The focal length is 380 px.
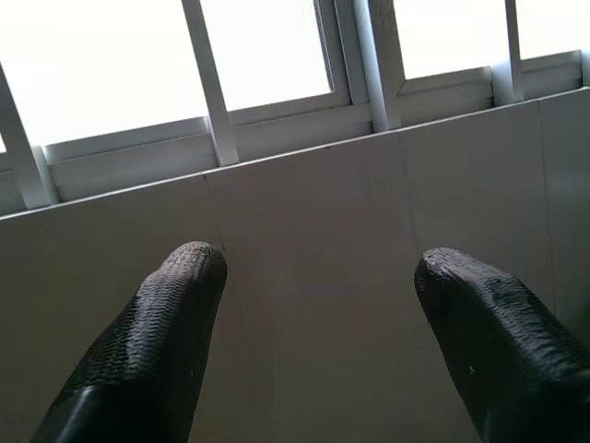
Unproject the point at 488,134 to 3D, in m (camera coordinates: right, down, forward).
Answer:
(0.210, -0.096, 0.413)

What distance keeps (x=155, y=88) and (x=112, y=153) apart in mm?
83

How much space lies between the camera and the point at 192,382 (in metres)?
0.074

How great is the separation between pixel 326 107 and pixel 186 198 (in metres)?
0.215

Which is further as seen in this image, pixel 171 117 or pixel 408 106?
pixel 408 106

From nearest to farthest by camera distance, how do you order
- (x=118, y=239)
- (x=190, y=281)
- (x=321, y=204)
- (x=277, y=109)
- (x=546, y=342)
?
1. (x=546, y=342)
2. (x=190, y=281)
3. (x=118, y=239)
4. (x=321, y=204)
5. (x=277, y=109)

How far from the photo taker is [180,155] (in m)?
0.390

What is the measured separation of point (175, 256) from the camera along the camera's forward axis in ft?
0.311

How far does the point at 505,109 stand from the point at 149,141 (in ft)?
1.273

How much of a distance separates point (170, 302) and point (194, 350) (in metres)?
0.012

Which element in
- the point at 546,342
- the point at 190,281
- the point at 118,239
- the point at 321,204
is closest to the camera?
the point at 546,342

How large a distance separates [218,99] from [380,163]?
6.76 inches

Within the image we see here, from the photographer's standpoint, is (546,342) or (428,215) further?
(428,215)

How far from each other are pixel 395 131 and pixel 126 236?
26.6cm

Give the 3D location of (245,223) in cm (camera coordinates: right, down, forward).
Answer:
(-4.6, 0.3, 33.1)

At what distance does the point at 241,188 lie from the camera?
328mm

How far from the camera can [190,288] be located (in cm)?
7.9

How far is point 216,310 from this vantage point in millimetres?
101

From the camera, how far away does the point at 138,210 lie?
0.989 ft

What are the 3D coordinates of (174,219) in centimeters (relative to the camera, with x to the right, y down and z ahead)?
(-10.2, -0.1, 31.1)

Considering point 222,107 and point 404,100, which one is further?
point 404,100

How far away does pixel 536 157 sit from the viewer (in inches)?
17.32

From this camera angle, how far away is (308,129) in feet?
1.416
